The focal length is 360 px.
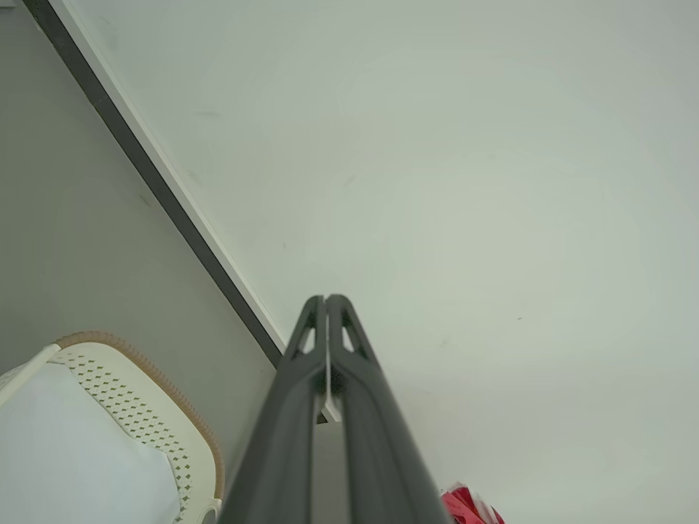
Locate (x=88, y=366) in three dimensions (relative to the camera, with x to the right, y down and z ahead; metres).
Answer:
(-0.305, 0.122, 0.382)

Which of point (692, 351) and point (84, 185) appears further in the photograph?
point (692, 351)

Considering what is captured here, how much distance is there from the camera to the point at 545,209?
0.654m

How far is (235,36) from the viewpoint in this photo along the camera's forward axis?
0.550m

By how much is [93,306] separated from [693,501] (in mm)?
1663

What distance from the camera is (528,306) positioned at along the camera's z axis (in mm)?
755

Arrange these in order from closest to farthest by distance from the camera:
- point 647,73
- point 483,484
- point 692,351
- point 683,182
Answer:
1. point 647,73
2. point 683,182
3. point 692,351
4. point 483,484

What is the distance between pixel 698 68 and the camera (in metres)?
0.534

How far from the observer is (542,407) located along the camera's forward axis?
90.5 centimetres

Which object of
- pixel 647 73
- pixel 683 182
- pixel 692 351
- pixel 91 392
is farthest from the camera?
pixel 692 351

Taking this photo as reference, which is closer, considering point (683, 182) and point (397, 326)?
point (683, 182)

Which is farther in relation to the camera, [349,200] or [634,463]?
[634,463]

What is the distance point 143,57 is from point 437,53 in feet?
1.557

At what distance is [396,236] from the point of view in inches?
27.60

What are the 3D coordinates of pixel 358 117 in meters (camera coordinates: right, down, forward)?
(0.014, -0.238, 0.598)

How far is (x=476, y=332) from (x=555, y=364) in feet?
0.670

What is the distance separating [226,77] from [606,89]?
0.586m

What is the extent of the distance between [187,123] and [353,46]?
313mm

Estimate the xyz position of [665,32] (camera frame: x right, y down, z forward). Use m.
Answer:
(0.440, -0.321, 0.517)

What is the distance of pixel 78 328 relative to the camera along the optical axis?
47.4cm

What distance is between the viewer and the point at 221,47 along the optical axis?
21.95 inches

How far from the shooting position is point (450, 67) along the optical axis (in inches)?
21.82

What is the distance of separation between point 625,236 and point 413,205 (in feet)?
1.252
